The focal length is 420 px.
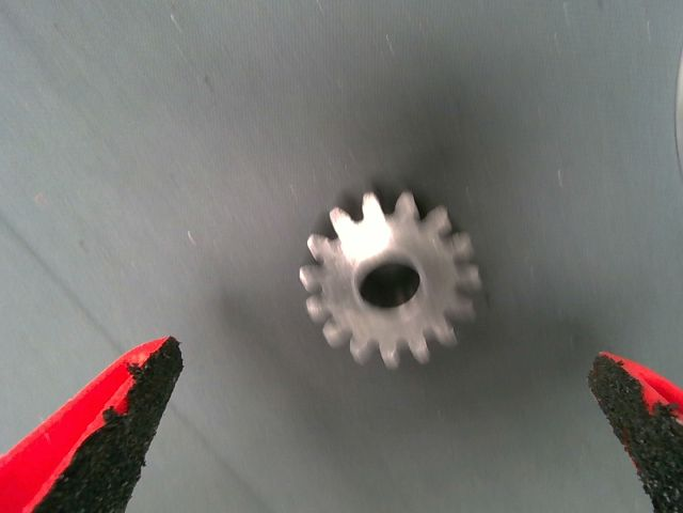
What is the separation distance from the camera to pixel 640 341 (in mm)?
124

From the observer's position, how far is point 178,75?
104 mm

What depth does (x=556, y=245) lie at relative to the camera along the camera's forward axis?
4.53 inches

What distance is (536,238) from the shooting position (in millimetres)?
115

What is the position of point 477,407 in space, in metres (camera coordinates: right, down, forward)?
(0.042, 0.047, 0.134)

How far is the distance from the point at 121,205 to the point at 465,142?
95 millimetres

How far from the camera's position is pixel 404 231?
3.52 inches

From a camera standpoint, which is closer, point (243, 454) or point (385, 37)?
point (385, 37)

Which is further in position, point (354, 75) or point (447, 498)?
point (447, 498)

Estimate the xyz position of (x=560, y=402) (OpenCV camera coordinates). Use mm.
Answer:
(68, 45, 132)

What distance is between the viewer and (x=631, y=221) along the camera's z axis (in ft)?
0.368

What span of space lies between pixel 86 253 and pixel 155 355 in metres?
0.056

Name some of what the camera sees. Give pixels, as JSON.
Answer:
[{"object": "loose gear", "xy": [388, 280]}]

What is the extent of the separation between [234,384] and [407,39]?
0.112 metres

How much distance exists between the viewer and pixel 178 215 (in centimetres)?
11.6

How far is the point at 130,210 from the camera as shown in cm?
11.5

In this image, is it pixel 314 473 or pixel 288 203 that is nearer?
pixel 288 203

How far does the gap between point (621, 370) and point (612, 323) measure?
0.045 m
